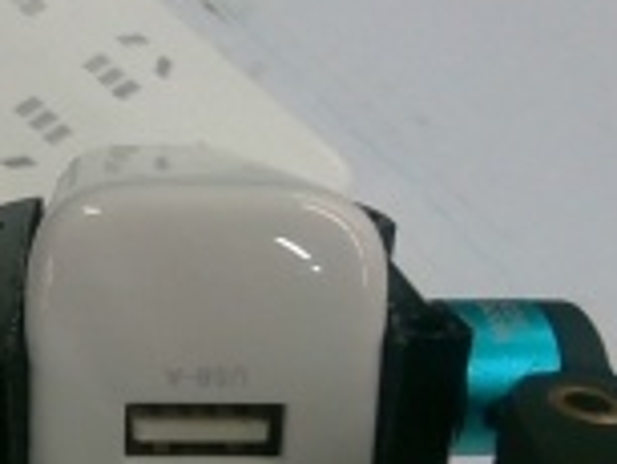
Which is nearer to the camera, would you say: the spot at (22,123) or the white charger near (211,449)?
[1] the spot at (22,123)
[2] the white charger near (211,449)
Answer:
2
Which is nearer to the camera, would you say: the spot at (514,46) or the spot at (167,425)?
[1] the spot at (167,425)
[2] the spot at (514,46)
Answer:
1
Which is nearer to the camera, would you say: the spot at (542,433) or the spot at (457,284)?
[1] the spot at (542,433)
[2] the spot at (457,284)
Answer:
1
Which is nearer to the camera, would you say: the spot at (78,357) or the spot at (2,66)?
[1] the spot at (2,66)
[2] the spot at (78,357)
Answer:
2
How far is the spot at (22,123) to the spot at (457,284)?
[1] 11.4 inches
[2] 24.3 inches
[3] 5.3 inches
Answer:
3
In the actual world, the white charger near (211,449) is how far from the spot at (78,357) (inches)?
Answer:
0.6 inches.
